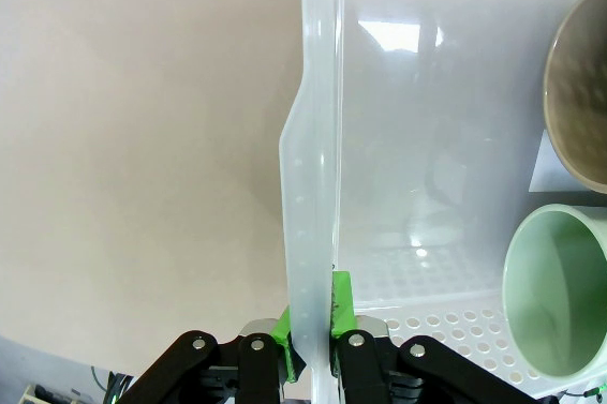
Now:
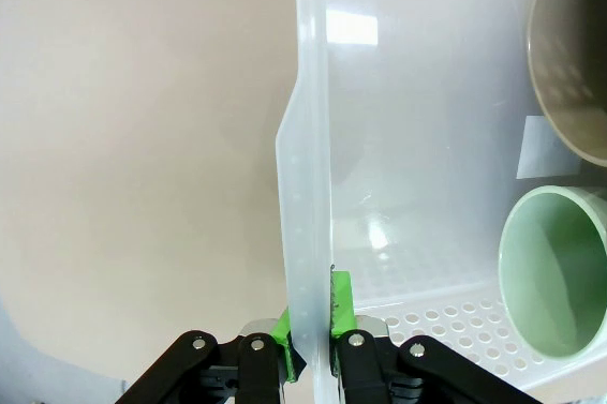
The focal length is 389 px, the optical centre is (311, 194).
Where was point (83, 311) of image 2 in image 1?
[28, 292]
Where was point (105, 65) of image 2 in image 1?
[13, 34]
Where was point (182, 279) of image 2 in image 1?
[110, 255]
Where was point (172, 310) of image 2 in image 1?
[106, 288]
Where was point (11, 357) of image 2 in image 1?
[3, 341]
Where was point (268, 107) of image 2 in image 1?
[170, 59]
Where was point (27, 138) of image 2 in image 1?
out of view
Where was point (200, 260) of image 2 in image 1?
[123, 235]
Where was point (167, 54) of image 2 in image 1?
[67, 12]
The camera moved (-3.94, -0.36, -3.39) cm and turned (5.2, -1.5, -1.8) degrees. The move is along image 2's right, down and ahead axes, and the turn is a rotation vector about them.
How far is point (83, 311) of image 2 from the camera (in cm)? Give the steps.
Same point in image 1: (28, 292)
Lens distortion: too large to triangulate
Depth ≈ 31.8 cm
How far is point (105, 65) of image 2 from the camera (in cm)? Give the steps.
Same point in image 1: (13, 34)
Lens distortion: too large to triangulate
Depth ≈ 21.7 cm
